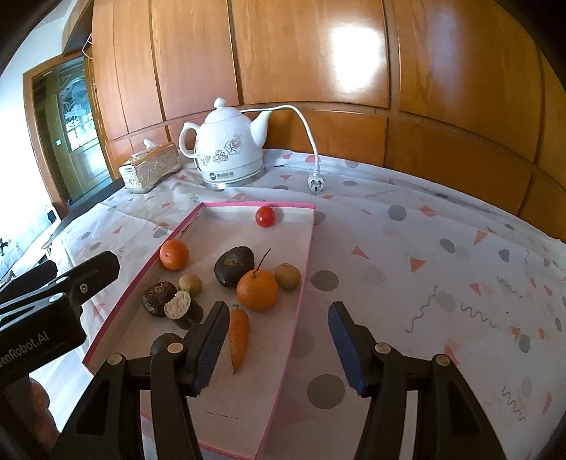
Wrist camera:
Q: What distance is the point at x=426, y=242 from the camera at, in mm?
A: Around 271 mm
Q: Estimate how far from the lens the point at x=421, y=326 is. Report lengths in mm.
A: Around 177 mm
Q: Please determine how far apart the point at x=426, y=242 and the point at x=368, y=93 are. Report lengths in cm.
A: Around 31.9 cm
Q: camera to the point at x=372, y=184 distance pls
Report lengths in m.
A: Around 0.402 m
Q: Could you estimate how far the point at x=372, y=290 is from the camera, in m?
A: Around 0.218 m
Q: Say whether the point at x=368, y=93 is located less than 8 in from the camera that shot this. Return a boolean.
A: False
